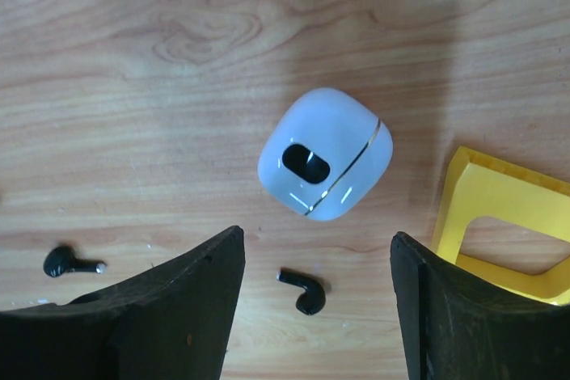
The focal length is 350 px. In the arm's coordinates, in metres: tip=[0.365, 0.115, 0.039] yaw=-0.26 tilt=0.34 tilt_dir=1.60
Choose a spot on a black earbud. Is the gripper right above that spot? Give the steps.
Black earbud: pixel (311, 301)
Going straight down, the gripper lands at: (323, 203)
Offset right in the image: about -0.008 m
Offset up in the image: about -0.061 m
Image right, in the arm's axes = (cos(yaw), sin(yaw)) = (cos(-0.26), sin(-0.26)) = (0.966, -0.257)
Image up, in the arm's axes = (-sin(yaw), cos(yaw)) = (0.257, 0.966)
Move = offset right * image right + offset up * image up = -0.008 * (0.966, -0.257) + (-0.061) * (0.257, 0.966) = (-0.023, -0.057) m
Target = tip + move = (0.365, 0.115) + (-0.023, -0.057) = (0.342, 0.058) m
Length of the move = sqrt((-0.023)^2 + (-0.057)^2) = 0.061 m
Lined up (within 0.02 m)? 0.061 >= 0.02, so no
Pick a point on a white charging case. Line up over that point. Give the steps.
White charging case: pixel (325, 157)
Going straight down, the gripper lands at: (323, 203)
Offset right in the image: about 0.005 m
Offset up in the image: about 0.036 m
Image right, in the arm's axes = (cos(yaw), sin(yaw)) = (cos(-0.26), sin(-0.26)) = (0.966, -0.257)
Image up, in the arm's axes = (-sin(yaw), cos(yaw)) = (0.257, 0.966)
Move = offset right * image right + offset up * image up = 0.005 * (0.966, -0.257) + 0.036 * (0.257, 0.966) = (0.014, 0.033) m
Target = tip + move = (0.365, 0.115) + (0.014, 0.033) = (0.379, 0.148) m
Length of the move = sqrt(0.014^2 + 0.033^2) = 0.036 m
Lined up already (within 0.02 m)? 0.036 >= 0.02, so no
